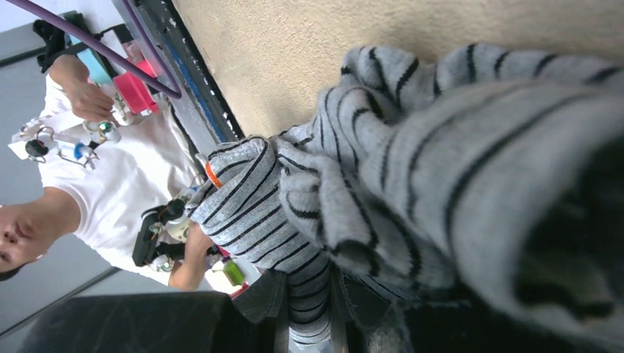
The point at <271, 43> — depth? In centimetres, please.
Roughly 10.2 cm

Is the point at <467, 43> nearer the camera than the point at <318, 132>, or is it the reverse?
The point at <467, 43>

Checking: how far is the point at <467, 43> from the point at <211, 283>? In centimetres, please.
Roughly 262.1 cm

need distance the point at <172, 172> to the point at <335, 56>
In centimetres, please.
Roughly 106.5 cm

